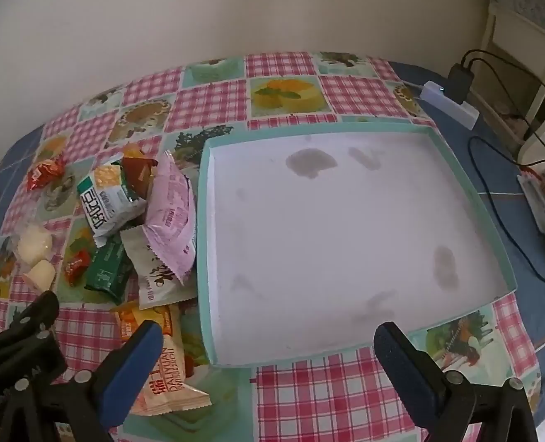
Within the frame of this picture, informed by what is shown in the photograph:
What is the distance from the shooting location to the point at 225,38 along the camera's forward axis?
16.33 inches

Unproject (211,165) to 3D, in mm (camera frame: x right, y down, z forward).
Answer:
(-65, -61, 270)

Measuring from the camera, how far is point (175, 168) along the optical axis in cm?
21.1

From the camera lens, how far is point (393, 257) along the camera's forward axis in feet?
0.705

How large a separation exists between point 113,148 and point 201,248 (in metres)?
0.271

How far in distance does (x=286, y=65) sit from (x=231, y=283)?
397 mm

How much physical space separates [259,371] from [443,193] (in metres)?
0.273

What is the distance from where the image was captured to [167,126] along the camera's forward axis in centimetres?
34.3

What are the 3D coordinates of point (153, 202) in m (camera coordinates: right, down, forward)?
(-0.091, -0.015, 0.181)

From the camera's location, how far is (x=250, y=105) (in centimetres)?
35.4

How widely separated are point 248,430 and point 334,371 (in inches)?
3.12

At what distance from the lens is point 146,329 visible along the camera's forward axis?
8.5 cm

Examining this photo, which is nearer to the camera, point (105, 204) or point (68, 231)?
point (105, 204)

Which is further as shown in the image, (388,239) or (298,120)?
(298,120)

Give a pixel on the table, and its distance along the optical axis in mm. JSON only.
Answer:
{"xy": [328, 395], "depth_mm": 153}

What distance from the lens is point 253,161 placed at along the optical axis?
0.284 m

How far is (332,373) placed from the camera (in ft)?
0.540

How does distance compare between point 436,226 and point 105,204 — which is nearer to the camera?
point 105,204
